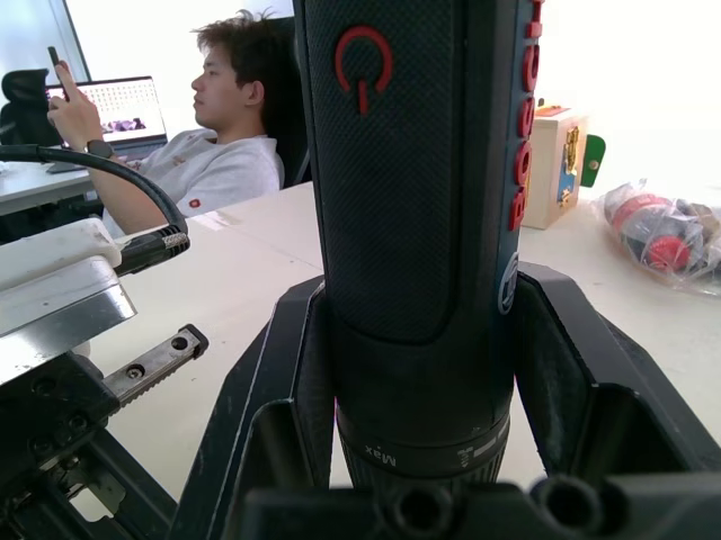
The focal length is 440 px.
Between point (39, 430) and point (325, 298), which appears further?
point (39, 430)

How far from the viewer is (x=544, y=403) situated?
0.229 ft

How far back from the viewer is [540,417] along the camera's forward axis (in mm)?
72

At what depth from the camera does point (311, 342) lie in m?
0.07

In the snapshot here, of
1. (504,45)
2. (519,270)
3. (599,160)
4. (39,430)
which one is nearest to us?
(504,45)

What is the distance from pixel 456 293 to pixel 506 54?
0.03 meters

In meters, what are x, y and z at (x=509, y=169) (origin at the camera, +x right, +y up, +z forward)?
(0.022, 0.014, 0.065)

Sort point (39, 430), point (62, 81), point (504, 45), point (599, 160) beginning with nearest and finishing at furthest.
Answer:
1. point (504, 45)
2. point (39, 430)
3. point (599, 160)
4. point (62, 81)

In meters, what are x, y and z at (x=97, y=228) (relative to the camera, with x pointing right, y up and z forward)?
(-0.066, 0.010, 0.110)

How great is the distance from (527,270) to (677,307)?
14.94 inches

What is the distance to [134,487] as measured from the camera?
0.13 metres

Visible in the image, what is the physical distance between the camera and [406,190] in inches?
2.47

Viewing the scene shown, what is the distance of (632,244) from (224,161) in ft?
2.40

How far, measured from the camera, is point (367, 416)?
0.08 metres

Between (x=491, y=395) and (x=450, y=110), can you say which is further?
(x=491, y=395)

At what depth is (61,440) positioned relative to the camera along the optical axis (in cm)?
12.2

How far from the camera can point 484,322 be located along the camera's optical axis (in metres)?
0.07

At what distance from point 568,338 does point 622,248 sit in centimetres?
49.0

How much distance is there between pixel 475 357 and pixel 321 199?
3.7 cm

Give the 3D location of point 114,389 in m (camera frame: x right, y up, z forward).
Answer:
(-0.075, -0.037, 0.132)

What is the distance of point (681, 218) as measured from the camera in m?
0.39

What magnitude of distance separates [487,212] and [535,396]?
3.3 centimetres
